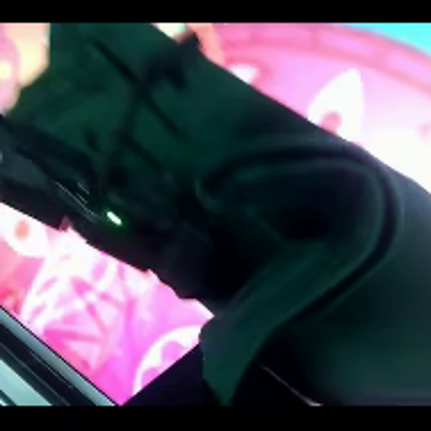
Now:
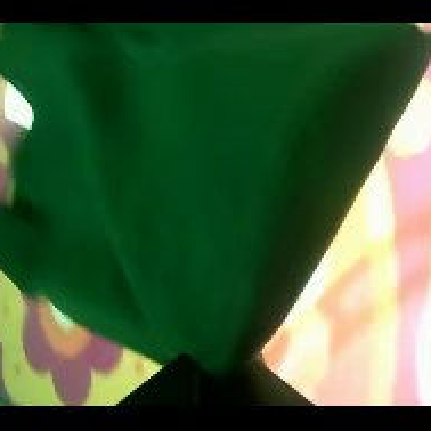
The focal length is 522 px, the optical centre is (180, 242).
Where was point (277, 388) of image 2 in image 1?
on the gripper
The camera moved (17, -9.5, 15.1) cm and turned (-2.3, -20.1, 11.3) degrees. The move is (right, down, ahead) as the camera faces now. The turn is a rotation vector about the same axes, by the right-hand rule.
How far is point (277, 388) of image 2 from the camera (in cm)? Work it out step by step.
Match in image 1: it moves with the camera, so can't triangulate
Depth: about 14.7 cm
